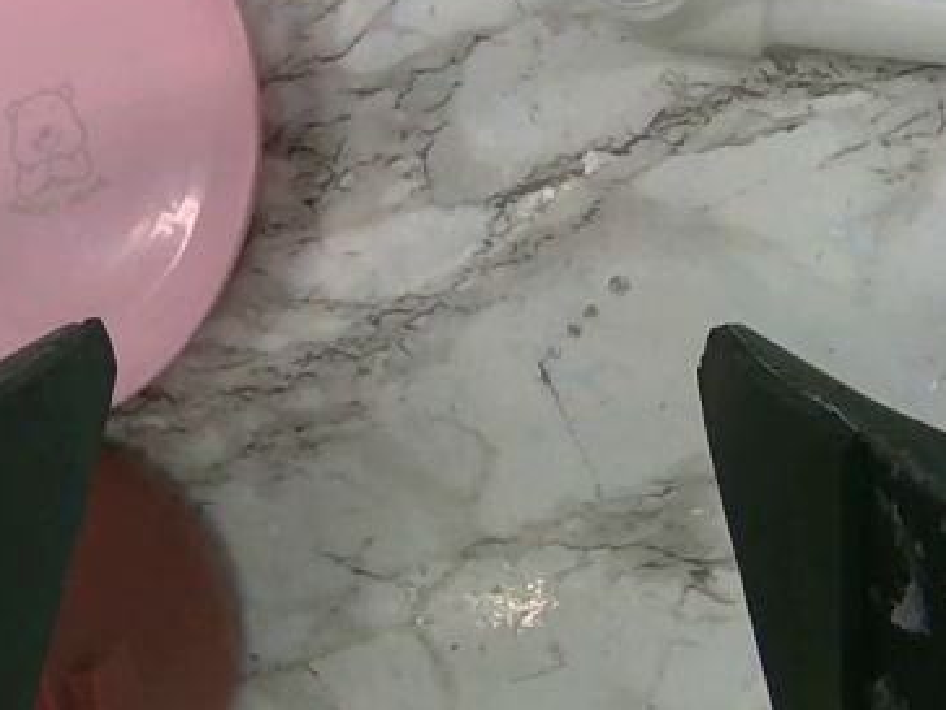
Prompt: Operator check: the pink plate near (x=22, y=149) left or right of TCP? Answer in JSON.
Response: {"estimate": "left"}

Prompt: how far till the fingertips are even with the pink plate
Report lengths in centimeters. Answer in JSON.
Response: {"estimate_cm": 17.7}

